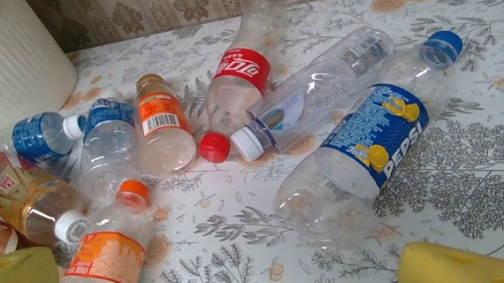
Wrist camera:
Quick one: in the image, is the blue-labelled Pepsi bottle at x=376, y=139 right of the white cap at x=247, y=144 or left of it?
Right.
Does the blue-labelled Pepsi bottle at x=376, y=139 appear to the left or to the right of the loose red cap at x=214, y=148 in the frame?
Right.
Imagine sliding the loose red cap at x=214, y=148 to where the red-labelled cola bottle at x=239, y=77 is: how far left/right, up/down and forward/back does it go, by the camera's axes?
Right 25 mm; up 72 mm; forward 28 mm.
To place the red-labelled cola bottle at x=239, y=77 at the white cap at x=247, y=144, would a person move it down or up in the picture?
Down.
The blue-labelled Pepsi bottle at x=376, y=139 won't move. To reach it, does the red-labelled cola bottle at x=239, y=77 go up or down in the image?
Down.
